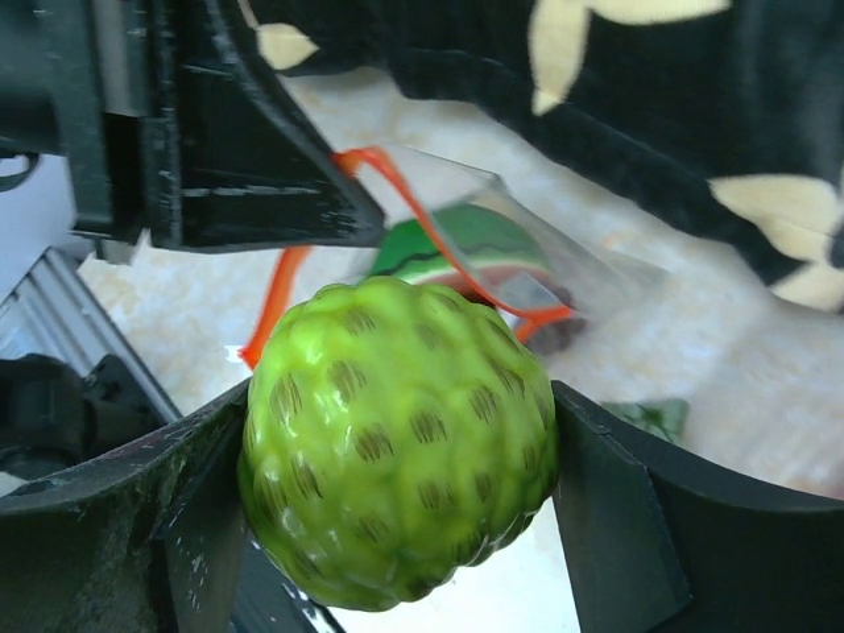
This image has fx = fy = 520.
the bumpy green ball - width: 7.0 centimeters.
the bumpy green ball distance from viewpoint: 9.4 centimeters.
